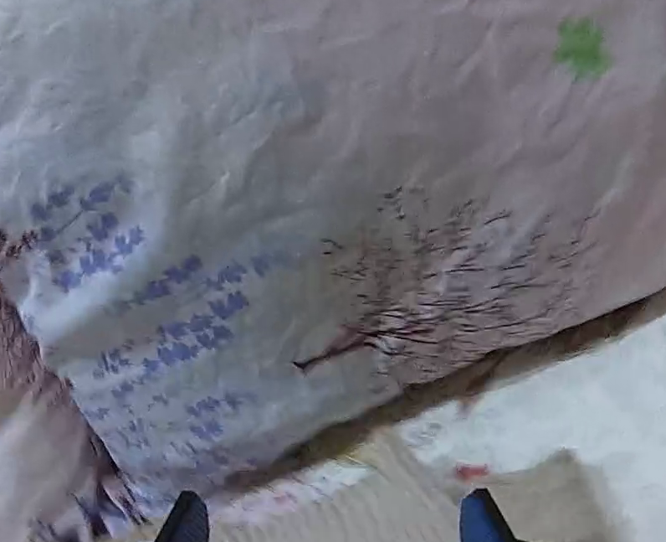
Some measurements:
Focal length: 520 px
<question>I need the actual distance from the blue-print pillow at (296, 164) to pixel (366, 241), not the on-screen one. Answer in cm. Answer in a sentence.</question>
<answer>The Euclidean distance from the blue-print pillow at (296, 164) to pixel (366, 241) measures 4.0 centimeters.</answer>
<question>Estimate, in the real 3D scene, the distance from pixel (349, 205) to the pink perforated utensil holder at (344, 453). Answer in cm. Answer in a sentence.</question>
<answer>I don't see a pink perforated utensil holder.</answer>
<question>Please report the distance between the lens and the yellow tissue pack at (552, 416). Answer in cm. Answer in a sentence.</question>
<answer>I'd need a view that shows the yellow tissue pack, and this one doesn't.</answer>
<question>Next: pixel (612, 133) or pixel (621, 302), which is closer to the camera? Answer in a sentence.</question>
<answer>Comparing pixel (612, 133) with pixel (621, 302), the nearer to the camera is pixel (612, 133).</answer>
